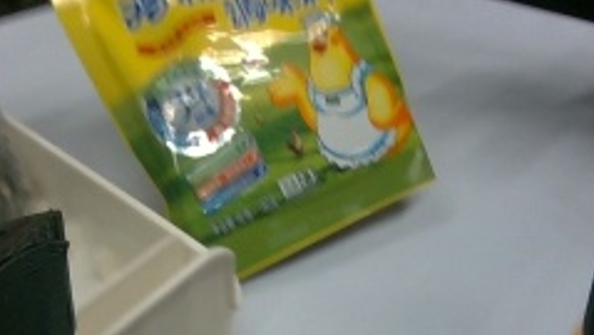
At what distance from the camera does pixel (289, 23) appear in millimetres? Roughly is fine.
268 millimeters

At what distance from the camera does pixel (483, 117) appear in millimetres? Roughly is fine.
379 millimeters

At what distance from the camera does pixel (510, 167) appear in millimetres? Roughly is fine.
334 millimeters

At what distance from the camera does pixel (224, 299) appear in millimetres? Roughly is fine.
155 millimeters

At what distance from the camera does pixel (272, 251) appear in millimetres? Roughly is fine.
247 millimeters

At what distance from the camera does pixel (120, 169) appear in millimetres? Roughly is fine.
312 millimeters

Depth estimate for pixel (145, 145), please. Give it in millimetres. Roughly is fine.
243 millimeters

